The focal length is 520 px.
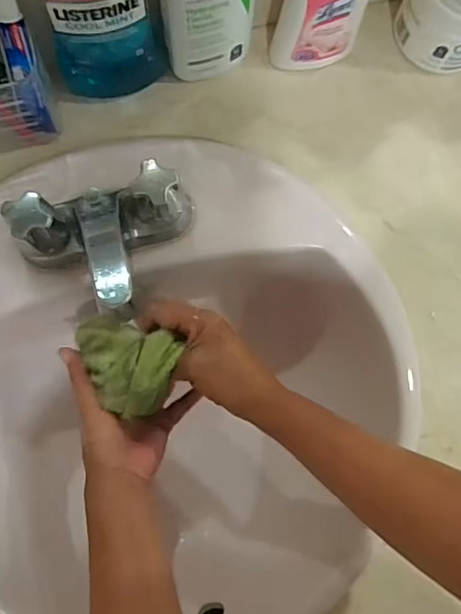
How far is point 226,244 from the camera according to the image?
46.9 cm

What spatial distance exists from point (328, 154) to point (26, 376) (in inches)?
15.38

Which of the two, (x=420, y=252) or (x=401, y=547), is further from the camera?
(x=420, y=252)

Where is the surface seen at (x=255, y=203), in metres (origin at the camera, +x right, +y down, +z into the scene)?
(0.022, -0.093, 0.478)

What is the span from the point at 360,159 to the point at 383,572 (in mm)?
383

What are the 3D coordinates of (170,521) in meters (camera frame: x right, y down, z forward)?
(-0.063, 0.228, 0.543)

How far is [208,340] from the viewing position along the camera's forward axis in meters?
0.406

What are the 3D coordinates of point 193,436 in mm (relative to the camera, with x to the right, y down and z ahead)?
(-41, 142, 566)

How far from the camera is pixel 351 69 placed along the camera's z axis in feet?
1.739

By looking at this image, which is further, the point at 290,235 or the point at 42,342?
the point at 42,342

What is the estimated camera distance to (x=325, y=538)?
1.564 feet

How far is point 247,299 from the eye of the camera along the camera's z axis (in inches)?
23.08

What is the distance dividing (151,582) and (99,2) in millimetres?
432

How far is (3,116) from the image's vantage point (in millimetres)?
478

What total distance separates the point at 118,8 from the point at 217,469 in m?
0.436

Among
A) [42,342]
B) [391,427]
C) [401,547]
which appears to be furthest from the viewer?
[42,342]

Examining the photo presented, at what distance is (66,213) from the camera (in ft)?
1.425

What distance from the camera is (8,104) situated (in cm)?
47.6

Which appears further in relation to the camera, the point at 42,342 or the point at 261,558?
the point at 42,342

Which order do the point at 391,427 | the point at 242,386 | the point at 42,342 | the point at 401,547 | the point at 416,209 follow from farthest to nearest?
the point at 42,342 → the point at 416,209 → the point at 391,427 → the point at 242,386 → the point at 401,547

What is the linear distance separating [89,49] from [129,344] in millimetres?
251

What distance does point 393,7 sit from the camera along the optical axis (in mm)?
555

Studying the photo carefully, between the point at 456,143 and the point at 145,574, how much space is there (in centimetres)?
47.9
